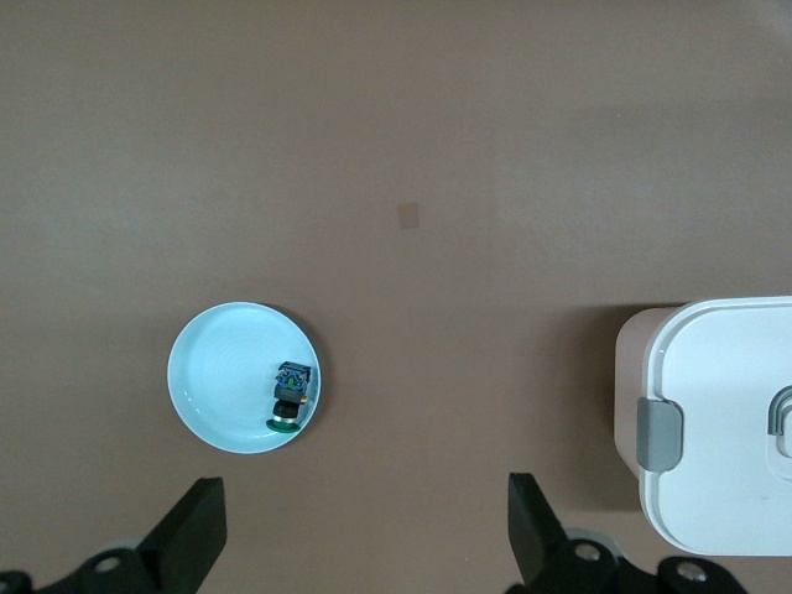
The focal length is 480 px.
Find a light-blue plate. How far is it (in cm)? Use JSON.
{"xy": [229, 352], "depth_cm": 58.4}
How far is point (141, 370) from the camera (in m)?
0.593
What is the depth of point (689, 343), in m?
0.411
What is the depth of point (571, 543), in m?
0.109
